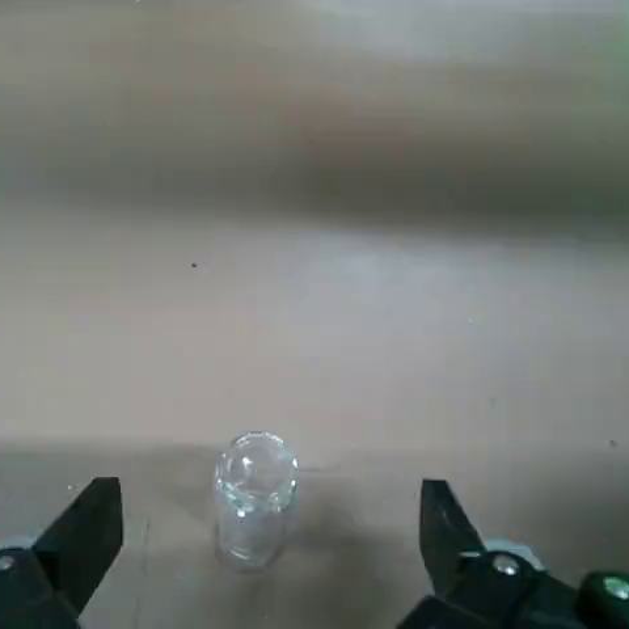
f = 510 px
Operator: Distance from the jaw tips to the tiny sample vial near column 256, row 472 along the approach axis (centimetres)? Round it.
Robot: Around 1 cm forward.
